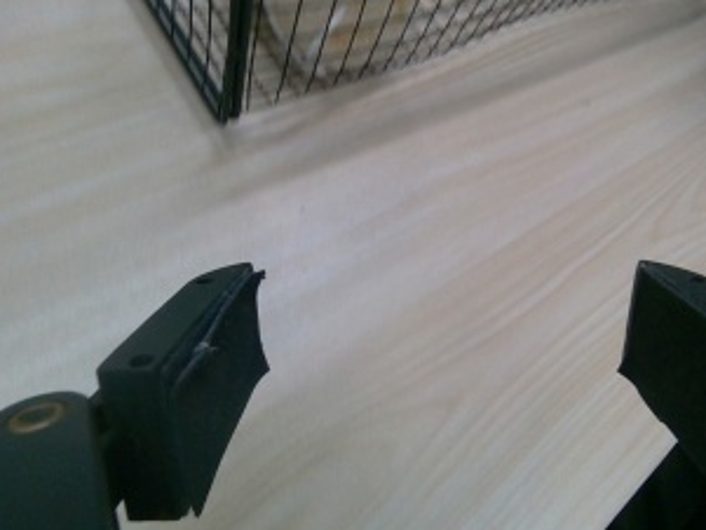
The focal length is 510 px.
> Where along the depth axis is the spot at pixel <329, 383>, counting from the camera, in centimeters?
17.6
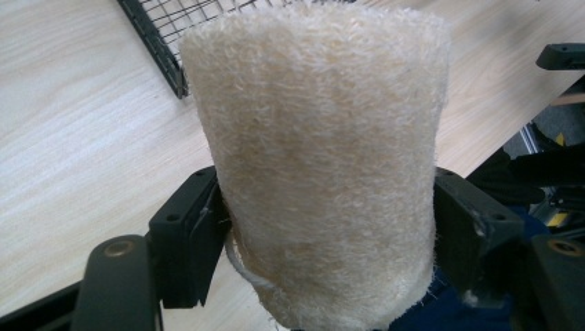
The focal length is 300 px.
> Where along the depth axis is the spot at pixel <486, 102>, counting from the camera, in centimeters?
31.9
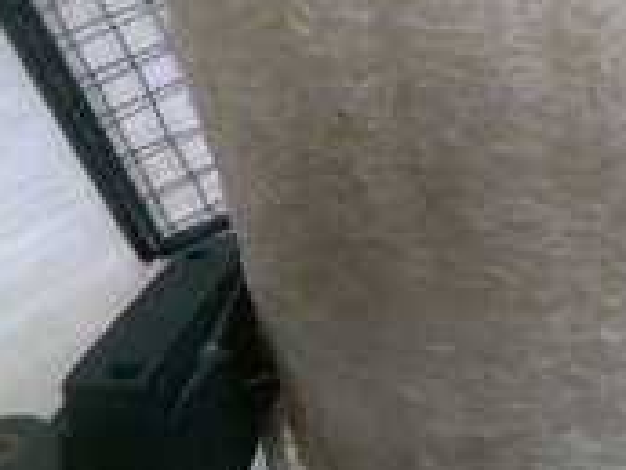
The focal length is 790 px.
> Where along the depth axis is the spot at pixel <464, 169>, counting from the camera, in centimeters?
5.5
